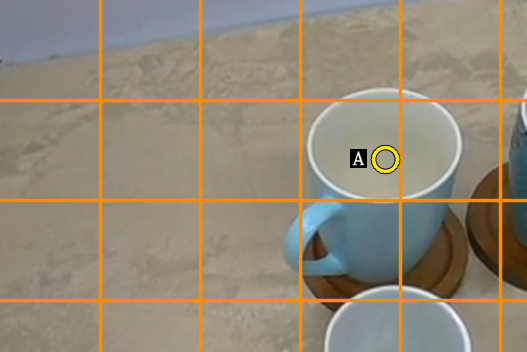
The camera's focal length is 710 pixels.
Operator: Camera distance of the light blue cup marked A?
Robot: 437 millimeters
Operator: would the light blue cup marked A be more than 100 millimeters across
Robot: No
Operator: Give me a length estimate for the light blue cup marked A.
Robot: 115 millimeters
